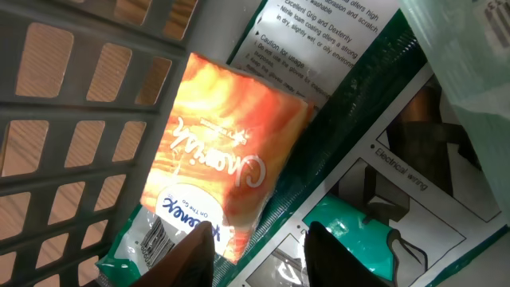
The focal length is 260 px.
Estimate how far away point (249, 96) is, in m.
0.096
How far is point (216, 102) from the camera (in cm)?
9.9
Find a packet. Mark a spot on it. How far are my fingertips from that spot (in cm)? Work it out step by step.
Where the fingertips would meet: at (254, 235), depth ≈ 9.5 cm
Packet: at (237, 120), depth ≈ 9.7 cm
Forward = object depth - fingertip depth = 9.7 - 9.5 = 0.2 cm
Right of the fingertips ≈ -0.6 cm
Down from the fingertips ≈ -4.2 cm
Total distance = √(forward² + right² + down²) = √(0.2² + (-0.6)² + (-4.2)²) = 4.2 cm
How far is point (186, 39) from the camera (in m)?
0.127
